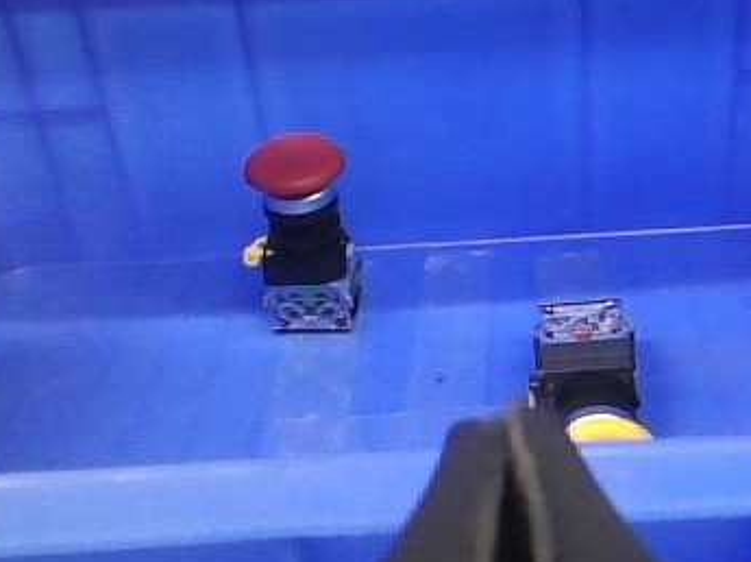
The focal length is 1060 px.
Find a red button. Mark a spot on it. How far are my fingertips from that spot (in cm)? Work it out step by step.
Where the fingertips would meet: at (509, 493), depth: about 11.7 cm
Red button: at (292, 166), depth: about 38.9 cm
Ahead = object depth - fingertip depth = 38.9 - 11.7 = 27.2 cm
Right of the fingertips: about -7.8 cm
Down from the fingertips: about -4.5 cm
Straight-line distance = sqrt(ahead^2 + right^2 + down^2) = sqrt(27.2^2 + (-7.8)^2 + (-4.5)^2) = 28.7 cm
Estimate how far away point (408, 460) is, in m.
0.15
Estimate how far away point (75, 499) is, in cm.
14.8
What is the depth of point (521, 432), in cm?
10.7
